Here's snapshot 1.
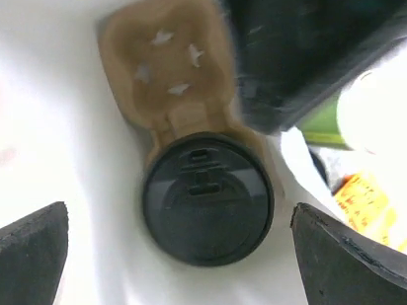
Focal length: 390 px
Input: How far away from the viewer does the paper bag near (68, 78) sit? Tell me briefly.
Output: 0.344 m or so.
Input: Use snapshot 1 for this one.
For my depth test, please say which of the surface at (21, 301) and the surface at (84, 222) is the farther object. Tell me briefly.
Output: The surface at (84, 222) is farther.
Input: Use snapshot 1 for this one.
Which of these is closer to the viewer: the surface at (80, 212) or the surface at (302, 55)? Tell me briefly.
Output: the surface at (302, 55)
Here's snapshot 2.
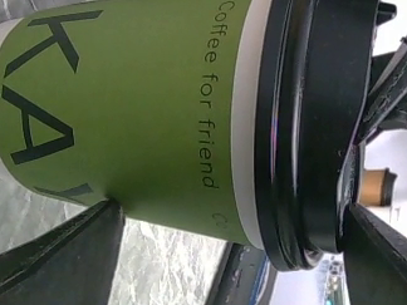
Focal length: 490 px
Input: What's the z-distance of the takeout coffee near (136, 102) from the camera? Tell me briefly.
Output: Approximately 0.126 m.
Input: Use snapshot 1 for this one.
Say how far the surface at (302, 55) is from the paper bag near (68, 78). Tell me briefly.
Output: Straight line: 0.297 m.
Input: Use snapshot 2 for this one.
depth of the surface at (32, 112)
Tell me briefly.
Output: Somewhere near 0.144 m.
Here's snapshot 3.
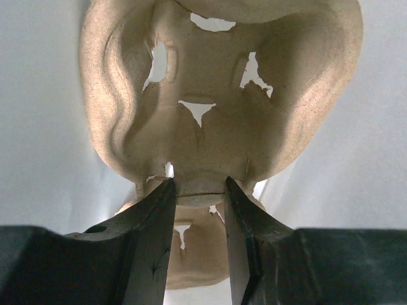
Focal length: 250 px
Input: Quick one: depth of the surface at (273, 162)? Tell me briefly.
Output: The camera is 0.131 m from the surface at (273, 162).
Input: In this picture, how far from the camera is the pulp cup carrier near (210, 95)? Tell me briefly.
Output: 0.142 m from the camera.
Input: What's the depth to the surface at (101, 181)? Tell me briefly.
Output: It's about 0.280 m away.
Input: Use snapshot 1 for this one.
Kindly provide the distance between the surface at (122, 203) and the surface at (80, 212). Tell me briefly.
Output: Roughly 0.042 m.
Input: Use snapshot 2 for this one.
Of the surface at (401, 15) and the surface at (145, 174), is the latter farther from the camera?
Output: nope
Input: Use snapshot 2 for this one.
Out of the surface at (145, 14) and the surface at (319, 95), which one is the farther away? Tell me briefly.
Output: Probably the surface at (145, 14).
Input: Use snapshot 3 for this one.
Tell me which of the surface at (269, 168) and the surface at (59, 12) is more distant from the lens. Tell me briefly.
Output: The surface at (59, 12) is further away.
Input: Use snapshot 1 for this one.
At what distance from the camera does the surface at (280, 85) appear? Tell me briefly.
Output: It's 0.096 m away.
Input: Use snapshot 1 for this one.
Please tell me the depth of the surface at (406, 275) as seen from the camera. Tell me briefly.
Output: I'd say 0.080 m.
